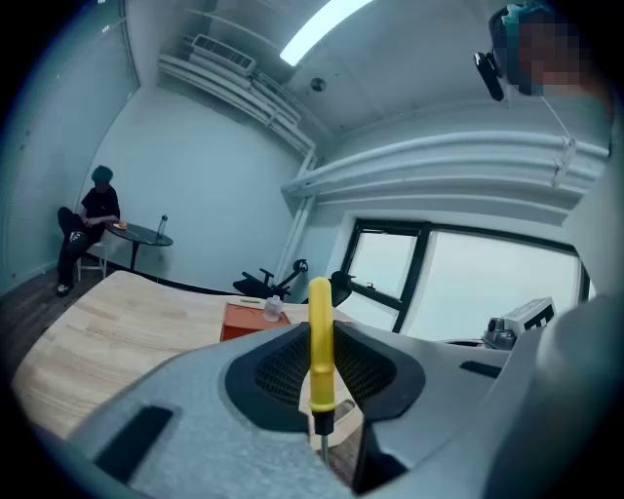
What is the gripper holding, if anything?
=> The gripper appears to be holding a yellow screwdriver.
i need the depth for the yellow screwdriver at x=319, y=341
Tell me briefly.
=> About 0.10m from the camera.
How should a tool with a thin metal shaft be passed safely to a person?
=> Offer it handle first, with the tip pointed away from the person.
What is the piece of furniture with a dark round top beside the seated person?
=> A small round table
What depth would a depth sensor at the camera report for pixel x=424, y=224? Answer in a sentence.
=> That's 1.30m.
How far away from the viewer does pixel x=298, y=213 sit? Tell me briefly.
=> Somewhere near 2.30m.
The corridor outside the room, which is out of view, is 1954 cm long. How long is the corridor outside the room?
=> The corridor outside the room is 1954 cm long.
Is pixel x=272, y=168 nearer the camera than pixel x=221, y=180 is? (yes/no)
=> No.
